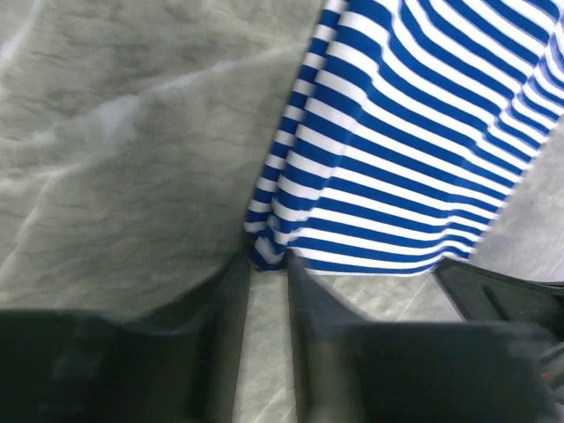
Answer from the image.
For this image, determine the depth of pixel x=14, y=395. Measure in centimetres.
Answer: 2.9 cm
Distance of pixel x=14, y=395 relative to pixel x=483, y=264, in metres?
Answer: 0.383 m
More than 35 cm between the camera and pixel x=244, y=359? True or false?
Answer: false
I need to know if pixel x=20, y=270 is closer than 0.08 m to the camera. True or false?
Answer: false
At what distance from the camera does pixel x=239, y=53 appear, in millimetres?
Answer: 112 mm
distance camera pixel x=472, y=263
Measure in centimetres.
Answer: 32.0 cm
